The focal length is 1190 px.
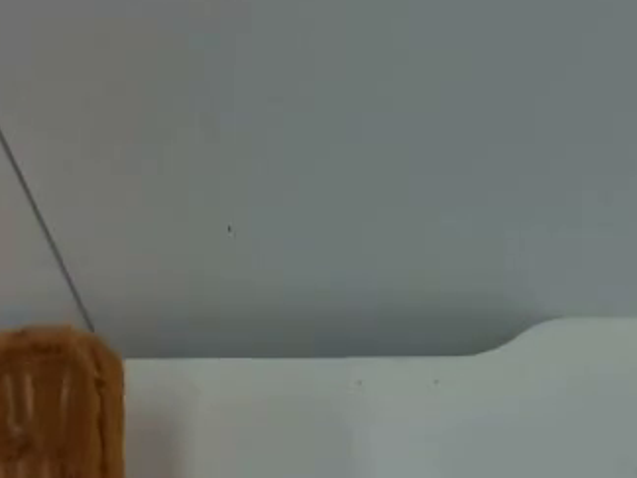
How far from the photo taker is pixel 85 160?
0.678m

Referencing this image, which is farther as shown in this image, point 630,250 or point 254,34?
point 630,250

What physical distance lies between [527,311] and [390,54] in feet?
0.666

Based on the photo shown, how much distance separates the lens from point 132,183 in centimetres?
68.6

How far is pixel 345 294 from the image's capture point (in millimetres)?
727

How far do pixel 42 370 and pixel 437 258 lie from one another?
0.228 m

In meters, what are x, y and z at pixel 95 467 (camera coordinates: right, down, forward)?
(-0.111, 0.114, 0.604)

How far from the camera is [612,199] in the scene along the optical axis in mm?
639

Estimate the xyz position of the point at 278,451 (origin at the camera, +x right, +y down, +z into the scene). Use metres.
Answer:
(-0.023, 0.121, 0.681)

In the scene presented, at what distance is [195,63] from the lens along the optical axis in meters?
0.618

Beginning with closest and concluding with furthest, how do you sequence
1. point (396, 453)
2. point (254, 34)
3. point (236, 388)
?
point (254, 34) < point (396, 453) < point (236, 388)

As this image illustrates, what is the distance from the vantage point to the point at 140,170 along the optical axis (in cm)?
67.7

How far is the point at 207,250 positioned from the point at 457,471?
19.8cm

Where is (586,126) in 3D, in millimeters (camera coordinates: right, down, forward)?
(136, -57, 605)

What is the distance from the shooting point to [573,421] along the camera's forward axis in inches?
25.87

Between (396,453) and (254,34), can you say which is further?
(396,453)

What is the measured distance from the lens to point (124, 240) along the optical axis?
72.0cm

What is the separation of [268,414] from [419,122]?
0.659ft

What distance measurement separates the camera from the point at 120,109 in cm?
64.7

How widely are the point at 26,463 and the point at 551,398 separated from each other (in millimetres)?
299

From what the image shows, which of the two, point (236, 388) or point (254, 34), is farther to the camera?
point (236, 388)

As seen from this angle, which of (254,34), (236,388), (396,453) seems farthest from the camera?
(236,388)

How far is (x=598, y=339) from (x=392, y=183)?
161 mm
